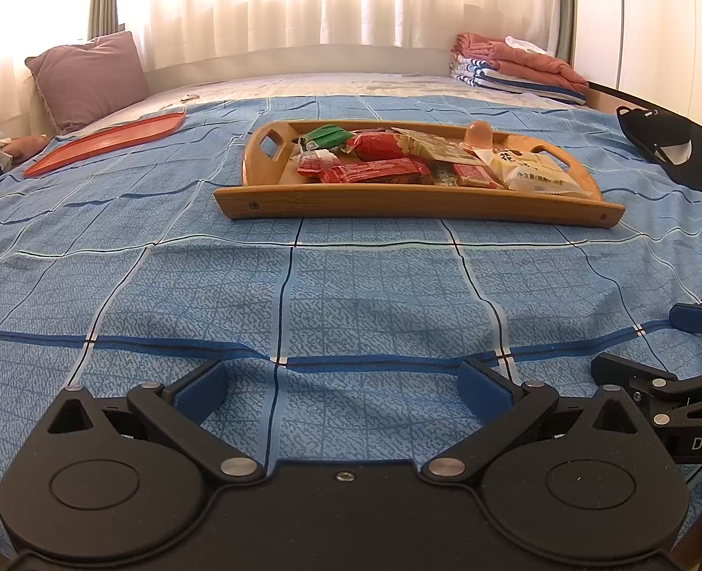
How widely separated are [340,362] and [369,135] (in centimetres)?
22.7

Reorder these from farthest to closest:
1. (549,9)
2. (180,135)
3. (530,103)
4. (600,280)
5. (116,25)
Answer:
(549,9), (116,25), (530,103), (180,135), (600,280)

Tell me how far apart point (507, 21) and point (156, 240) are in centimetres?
190.4

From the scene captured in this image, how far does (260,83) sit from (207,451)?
1.368m

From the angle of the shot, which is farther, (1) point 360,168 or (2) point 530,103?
(2) point 530,103

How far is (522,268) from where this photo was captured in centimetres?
21.3

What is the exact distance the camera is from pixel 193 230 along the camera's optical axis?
0.243 m

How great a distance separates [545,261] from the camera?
218mm

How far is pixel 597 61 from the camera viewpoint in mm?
1026

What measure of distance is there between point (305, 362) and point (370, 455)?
5.1cm

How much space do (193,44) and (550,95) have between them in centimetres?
159.1

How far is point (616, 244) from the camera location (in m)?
0.245

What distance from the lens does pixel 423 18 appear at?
1.254 m

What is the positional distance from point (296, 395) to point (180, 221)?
0.622ft

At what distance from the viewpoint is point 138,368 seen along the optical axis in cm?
13.9

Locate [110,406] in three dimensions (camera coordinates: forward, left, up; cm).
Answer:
(7.7, 6.6, -3.4)

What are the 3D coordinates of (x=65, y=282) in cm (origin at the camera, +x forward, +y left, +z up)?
(19.4, 20.5, 0.1)

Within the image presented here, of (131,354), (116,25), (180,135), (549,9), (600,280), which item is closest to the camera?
(131,354)

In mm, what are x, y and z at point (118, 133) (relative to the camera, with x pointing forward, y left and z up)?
(611, 517, 337)

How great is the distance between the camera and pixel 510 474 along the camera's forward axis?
0.179 ft

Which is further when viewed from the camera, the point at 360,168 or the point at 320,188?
the point at 360,168

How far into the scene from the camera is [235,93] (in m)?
0.962

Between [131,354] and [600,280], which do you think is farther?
[600,280]
